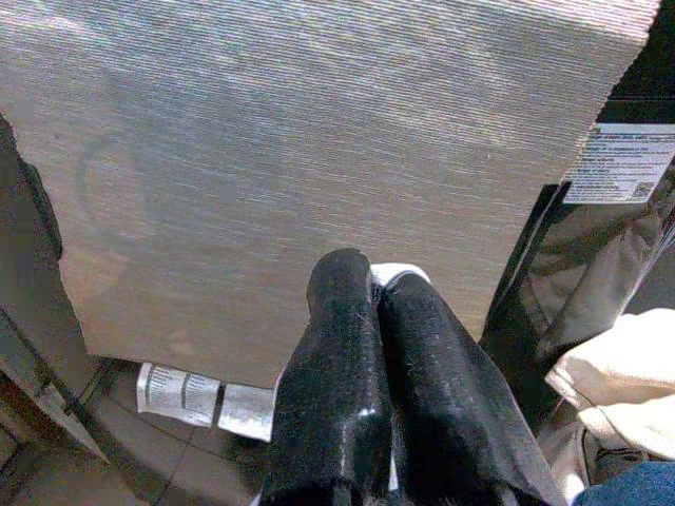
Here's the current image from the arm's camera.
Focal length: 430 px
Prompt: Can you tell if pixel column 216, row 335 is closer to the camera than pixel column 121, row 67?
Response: no

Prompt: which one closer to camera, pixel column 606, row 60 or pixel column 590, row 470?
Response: pixel column 606, row 60

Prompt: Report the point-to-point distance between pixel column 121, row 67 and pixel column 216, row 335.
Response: 20.5 cm

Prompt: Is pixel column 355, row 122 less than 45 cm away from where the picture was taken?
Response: yes

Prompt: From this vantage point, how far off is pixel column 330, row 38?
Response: 20.1 cm

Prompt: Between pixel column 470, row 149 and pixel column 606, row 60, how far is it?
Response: 6.9 cm

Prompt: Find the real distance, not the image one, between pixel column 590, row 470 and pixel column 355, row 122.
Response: 28.3 cm

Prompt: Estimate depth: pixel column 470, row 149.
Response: 22.2 cm

